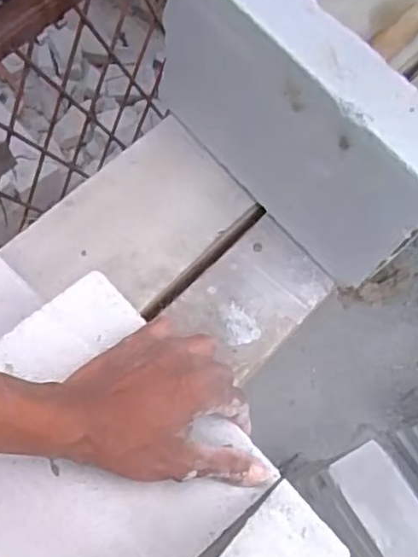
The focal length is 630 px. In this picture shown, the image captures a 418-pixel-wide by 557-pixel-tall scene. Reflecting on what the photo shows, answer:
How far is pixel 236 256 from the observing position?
740mm

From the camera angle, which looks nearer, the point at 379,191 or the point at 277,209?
the point at 379,191

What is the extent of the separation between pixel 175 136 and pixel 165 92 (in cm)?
6.5

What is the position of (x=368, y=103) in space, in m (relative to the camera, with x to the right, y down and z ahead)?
(0.140, -0.156, 0.594)

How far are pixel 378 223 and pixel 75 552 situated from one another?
1.334ft

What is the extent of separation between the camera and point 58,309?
1.613 feet

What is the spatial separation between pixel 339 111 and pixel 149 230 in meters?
0.249

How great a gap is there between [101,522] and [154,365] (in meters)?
0.118

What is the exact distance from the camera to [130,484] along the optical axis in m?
0.455

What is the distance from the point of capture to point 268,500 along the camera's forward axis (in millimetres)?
471

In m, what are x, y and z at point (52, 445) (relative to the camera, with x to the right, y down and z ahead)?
(-0.098, 0.105, 0.386)

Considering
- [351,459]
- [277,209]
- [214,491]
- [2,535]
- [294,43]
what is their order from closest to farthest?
[2,535] → [214,491] → [294,43] → [277,209] → [351,459]

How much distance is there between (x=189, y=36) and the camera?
2.347ft

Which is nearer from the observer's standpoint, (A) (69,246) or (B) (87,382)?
(B) (87,382)

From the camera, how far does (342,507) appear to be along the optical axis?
2.037 m

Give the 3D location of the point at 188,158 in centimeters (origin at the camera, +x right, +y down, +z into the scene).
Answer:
(-2.6, -14.4, 77.1)

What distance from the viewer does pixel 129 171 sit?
747 mm

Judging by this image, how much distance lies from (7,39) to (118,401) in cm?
50.3

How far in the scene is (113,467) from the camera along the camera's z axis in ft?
1.356

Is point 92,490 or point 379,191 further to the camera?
point 379,191

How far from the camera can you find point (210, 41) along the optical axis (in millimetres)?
696

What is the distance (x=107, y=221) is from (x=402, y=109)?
325mm

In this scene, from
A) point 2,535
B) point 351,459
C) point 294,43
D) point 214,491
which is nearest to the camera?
point 2,535
